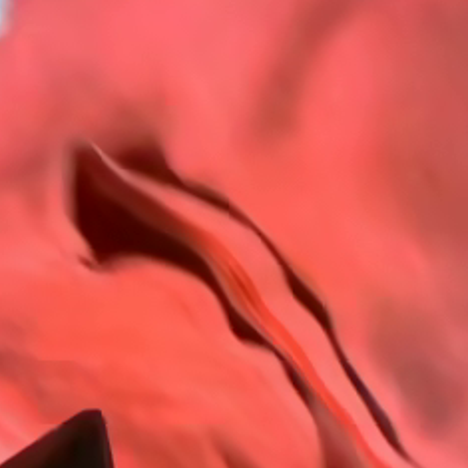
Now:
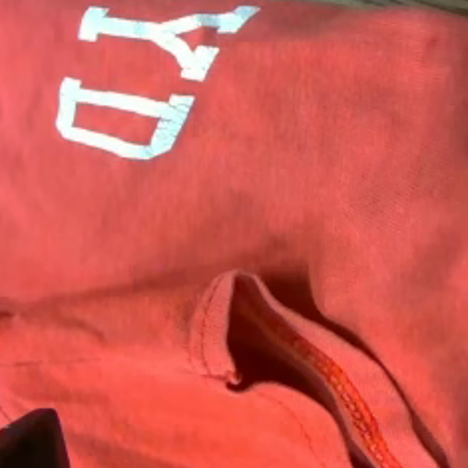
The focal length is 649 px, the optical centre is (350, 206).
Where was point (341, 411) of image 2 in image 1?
[218, 277]
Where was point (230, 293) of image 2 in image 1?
[73, 165]
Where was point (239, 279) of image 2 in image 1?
[82, 152]
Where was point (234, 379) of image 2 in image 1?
[96, 258]
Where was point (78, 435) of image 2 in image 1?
out of view
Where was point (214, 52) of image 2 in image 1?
out of view
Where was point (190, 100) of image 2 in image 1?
out of view
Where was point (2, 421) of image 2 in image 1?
out of view
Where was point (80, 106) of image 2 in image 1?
out of view
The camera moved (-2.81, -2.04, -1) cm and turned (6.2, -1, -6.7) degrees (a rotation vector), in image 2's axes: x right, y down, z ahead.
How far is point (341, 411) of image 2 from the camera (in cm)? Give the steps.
In image 1: (218, 277)
Lens distortion: small
Without the rotation = (218, 277) rotated by (-6.2, 1, 6.7) degrees = (216, 333)
Disparity in x = 216 − 341 = -125 px
Pixels from centre = 216 − 350 = -134 px
Depth = (focal length × move right − pixels from centre × move ahead) ÷ disparity = (649 × (-2.81) − (-134) × (-1)) ÷ (-125) = (-1823.69 − 134) ÷ (-125) = -1957.69 ÷ (-125) = 15.7 cm
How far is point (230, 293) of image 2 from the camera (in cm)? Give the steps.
In image 1: (73, 165)
Lens distortion: small
Without the rotation = (73, 165) rotated by (-6.2, 1, 6.7) degrees = (90, 204)
Disparity in x = 90 − 230 = -140 px
Pixels from centre = 90 − 350 = -260 px
Depth = (focal length × move right − pixels from centre × move ahead) ÷ disparity = (649 × (-2.81) − (-260) × (-1)) ÷ (-140) = (-1823.69 − 260) ÷ (-140) = -2083.69 ÷ (-140) = 14.9 cm
